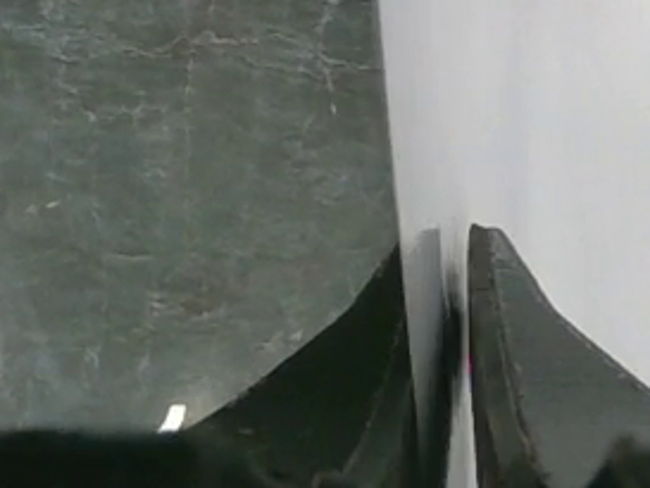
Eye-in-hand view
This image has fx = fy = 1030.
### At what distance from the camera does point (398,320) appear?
Approximately 10.7 centimeters.

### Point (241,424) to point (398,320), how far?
Roughly 2.8 centimeters in a straight line.

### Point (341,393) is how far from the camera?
That's 8.8 centimeters.

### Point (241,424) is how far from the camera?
8.3 centimeters from the camera.

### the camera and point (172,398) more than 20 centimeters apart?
Yes

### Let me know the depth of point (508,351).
Looks like 9.6 centimeters.

